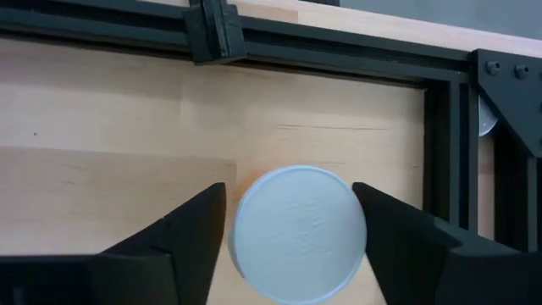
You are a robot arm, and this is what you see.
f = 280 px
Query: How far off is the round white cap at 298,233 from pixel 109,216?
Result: 108mm
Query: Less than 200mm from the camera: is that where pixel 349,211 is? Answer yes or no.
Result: Yes
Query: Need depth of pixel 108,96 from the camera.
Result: 147mm
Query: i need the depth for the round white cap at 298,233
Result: 92mm
